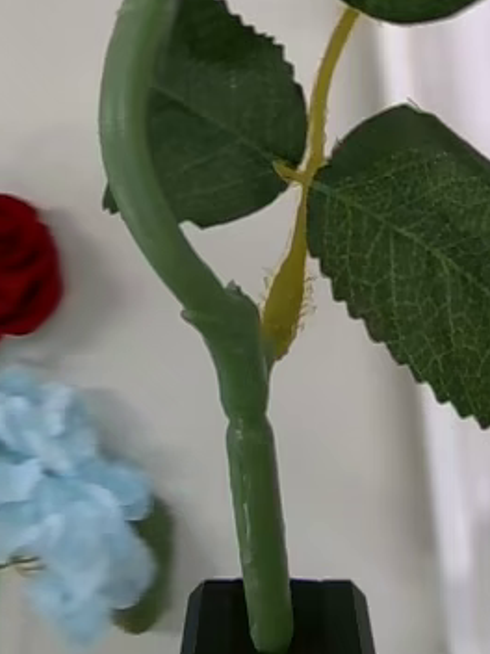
The z-distance from the camera to point (x=477, y=549) is 34cm.
The estimated depth of point (x=216, y=530) from the camera is 42cm.
The depth of point (x=357, y=580) is 39cm.
distance from point (x=156, y=392) to point (x=316, y=25) is roughly 22cm
Of point (x=316, y=25) and point (x=156, y=392), the camera is closer to point (x=316, y=25).
